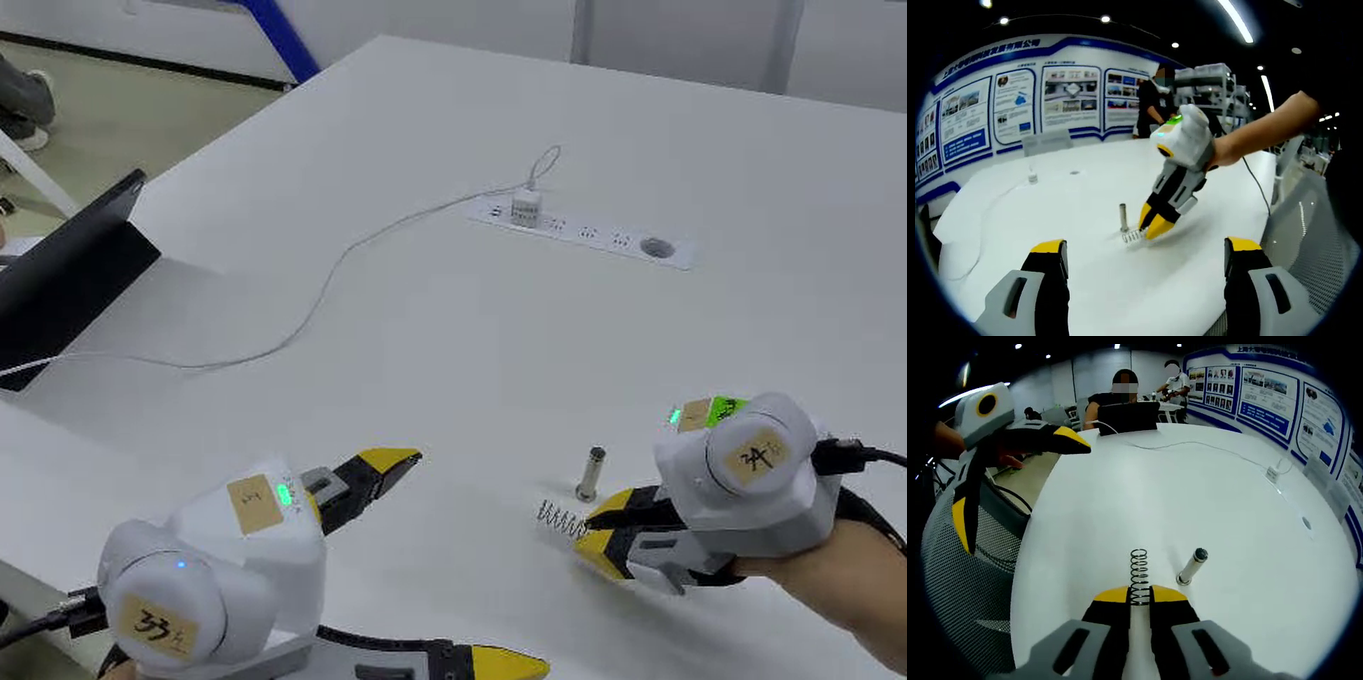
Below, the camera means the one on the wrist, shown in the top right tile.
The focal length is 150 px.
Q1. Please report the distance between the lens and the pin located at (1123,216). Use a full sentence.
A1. The pin located at (1123,216) appears at a camera distance of 0.249 m.

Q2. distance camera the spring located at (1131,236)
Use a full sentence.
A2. Looking through the camera, the spring located at (1131,236) is about 0.229 m away.

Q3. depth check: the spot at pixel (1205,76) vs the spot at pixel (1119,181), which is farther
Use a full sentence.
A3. Of the spot at pixel (1205,76) and the spot at pixel (1119,181), the more remote from the camera is the spot at pixel (1205,76).

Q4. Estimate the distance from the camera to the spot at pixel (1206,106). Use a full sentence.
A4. The camera is separated from the spot at pixel (1206,106) by 2.023 m.

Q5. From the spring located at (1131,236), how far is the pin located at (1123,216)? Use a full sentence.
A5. As the crow flies, the spring located at (1131,236) to the pin located at (1123,216) is 0.038 m.

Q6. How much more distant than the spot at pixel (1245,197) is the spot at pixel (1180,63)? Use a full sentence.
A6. Relative to the camera, the spot at pixel (1180,63) is deeper than the spot at pixel (1245,197) by 2.567 m.

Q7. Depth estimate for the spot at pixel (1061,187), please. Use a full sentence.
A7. The spot at pixel (1061,187) lies at roughly 0.422 m from the camera.

